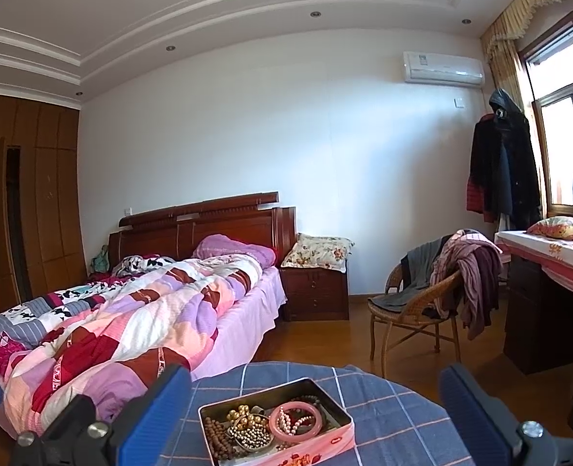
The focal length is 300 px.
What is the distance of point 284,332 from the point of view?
2187 mm

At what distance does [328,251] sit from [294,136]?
1.113 metres

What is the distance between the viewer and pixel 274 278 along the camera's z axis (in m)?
2.235

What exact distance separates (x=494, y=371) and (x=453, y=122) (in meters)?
2.205

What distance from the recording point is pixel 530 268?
1.123 m

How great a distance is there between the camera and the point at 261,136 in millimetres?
2705

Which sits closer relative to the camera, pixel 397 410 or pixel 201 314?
pixel 397 410

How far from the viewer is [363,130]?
253.6 centimetres

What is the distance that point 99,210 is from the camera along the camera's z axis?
10.202ft

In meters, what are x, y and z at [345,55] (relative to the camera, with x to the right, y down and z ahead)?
(0.518, -1.757, 2.507)

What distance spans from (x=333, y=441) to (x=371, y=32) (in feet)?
10.619

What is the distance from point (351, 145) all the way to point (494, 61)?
1809mm

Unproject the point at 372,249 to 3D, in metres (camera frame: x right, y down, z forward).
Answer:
(0.767, 0.134, 2.591)

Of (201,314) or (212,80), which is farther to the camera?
(212,80)

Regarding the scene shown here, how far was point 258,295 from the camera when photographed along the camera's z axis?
179.6 cm

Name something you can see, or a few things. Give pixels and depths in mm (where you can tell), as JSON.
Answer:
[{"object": "pink bangle", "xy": [298, 427]}, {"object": "patchwork quilt", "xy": [127, 319], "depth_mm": 984}, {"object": "nightstand", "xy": [317, 285], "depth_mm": 2311}, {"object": "pink tin box", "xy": [292, 462], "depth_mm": 290}]

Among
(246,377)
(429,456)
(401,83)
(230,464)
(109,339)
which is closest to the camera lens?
(429,456)

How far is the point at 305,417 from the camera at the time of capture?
386mm
